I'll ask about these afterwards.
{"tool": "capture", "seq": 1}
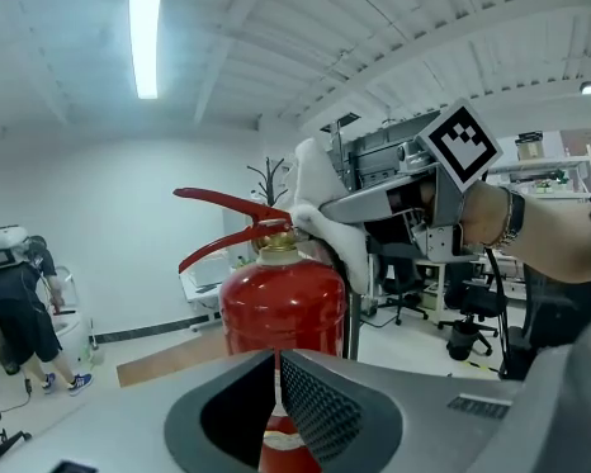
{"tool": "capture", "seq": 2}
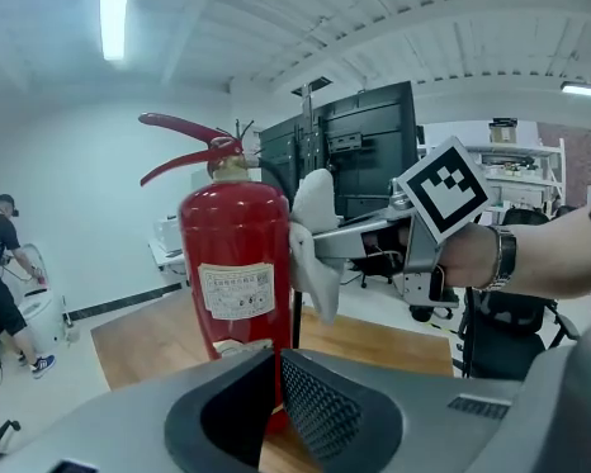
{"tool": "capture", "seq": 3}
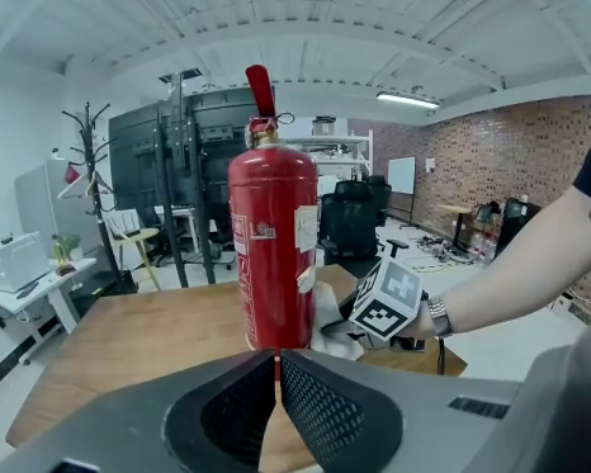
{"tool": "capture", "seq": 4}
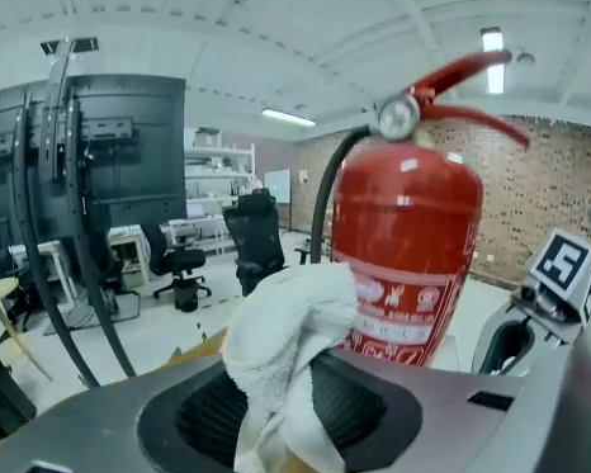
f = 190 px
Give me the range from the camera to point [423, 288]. Point [423, 288] sits 0.11 metres from the camera.
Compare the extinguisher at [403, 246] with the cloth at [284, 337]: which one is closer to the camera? Checking the extinguisher at [403, 246] against the cloth at [284, 337], the one with less depth is the cloth.
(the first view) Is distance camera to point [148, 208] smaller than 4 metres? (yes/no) yes
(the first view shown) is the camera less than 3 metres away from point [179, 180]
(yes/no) yes
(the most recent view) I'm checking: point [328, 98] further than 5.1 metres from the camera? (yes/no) no
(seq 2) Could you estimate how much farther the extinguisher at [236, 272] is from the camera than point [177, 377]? Compared with point [177, 377], the extinguisher at [236, 272] is farther from the lens by 0.10 metres.
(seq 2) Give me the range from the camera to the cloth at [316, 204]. The estimated depth of the cloth at [316, 204] from the camera is 0.23 metres.
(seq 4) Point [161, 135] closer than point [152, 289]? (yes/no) yes
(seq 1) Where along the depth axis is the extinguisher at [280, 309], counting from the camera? From the lens, the extinguisher at [280, 309] is about 0.13 metres away.
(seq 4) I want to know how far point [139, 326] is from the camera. The distance between the lens and point [139, 326] is 1.28 metres.
